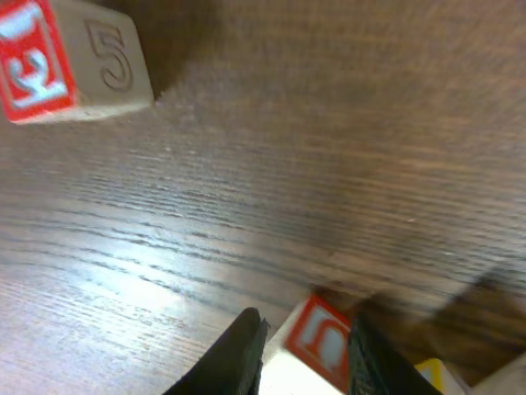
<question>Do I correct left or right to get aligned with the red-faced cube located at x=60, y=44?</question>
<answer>left</answer>
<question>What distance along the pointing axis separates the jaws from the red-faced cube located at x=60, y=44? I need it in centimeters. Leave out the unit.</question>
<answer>2.9</answer>
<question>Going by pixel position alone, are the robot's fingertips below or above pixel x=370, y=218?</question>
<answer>below</answer>
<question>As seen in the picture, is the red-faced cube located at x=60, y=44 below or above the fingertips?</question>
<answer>above</answer>
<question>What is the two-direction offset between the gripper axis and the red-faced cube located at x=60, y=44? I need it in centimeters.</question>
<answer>6.4 left, 6.9 up</answer>
